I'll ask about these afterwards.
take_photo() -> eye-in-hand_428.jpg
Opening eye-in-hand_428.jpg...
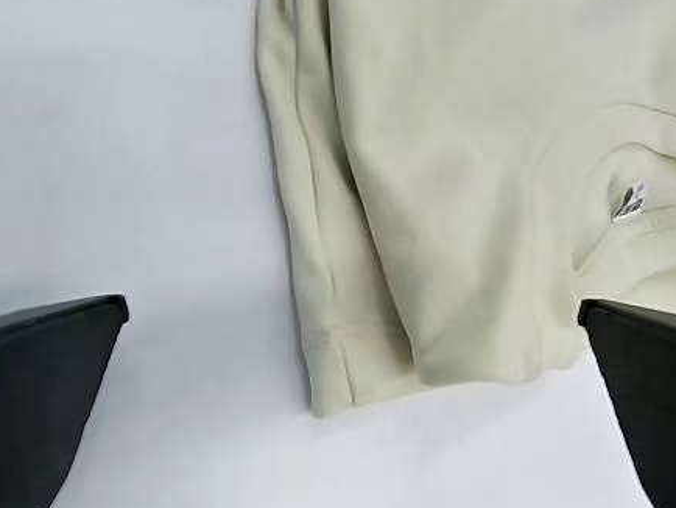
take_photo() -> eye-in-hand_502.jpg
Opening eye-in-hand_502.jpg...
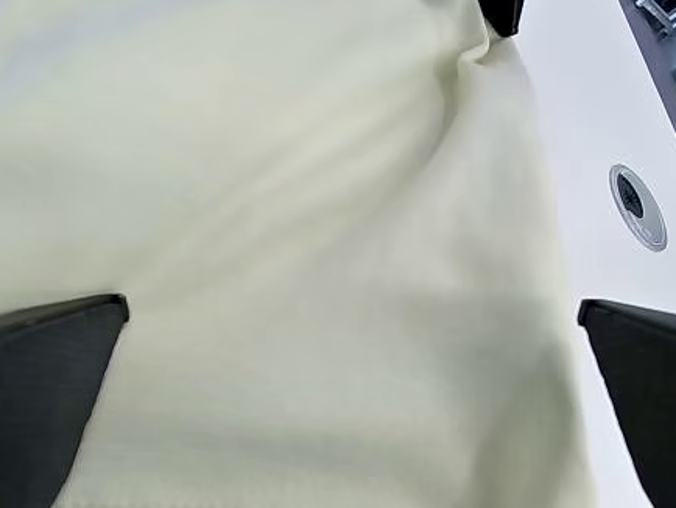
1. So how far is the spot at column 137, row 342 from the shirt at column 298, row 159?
56 millimeters
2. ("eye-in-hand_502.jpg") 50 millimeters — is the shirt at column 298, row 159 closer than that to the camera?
No
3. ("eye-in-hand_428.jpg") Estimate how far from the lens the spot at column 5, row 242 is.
104 millimeters
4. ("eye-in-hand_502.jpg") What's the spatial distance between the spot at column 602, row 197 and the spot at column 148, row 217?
250 millimeters
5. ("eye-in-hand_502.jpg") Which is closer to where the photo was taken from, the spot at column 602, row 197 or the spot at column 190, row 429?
The spot at column 190, row 429
